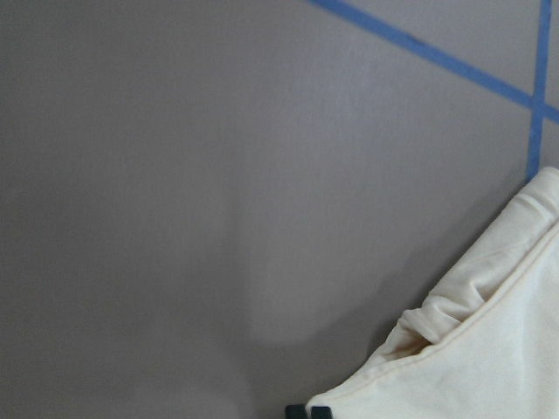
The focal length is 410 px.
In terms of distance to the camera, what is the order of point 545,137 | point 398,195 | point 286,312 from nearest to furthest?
point 286,312
point 398,195
point 545,137

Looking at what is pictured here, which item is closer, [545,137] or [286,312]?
[286,312]

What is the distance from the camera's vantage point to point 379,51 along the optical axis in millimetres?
223

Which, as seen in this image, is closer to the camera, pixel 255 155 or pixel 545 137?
pixel 255 155

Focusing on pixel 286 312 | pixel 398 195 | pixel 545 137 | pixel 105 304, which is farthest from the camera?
pixel 545 137

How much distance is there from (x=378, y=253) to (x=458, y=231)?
5.3 cm

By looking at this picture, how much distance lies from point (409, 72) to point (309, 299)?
0.138 metres

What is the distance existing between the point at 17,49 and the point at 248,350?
159 mm

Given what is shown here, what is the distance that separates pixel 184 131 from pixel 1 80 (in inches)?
2.86

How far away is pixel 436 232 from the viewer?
0.224 meters

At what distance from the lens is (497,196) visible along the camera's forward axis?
24.1 cm

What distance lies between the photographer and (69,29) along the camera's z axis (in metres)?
0.172

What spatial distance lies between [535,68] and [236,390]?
267mm

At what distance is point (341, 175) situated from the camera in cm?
20.9

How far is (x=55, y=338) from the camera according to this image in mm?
159

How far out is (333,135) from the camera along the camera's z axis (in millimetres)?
210

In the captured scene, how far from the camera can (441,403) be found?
0.210 m

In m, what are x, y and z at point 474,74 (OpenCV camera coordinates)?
(0.118, -0.083, 0.246)

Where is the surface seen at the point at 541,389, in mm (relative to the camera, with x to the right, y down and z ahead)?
(151, 103, 234)

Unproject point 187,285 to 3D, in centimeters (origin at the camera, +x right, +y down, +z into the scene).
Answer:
(-4.0, 3.2, 17.8)

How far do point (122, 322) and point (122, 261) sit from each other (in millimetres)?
25

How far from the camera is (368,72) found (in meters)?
0.220
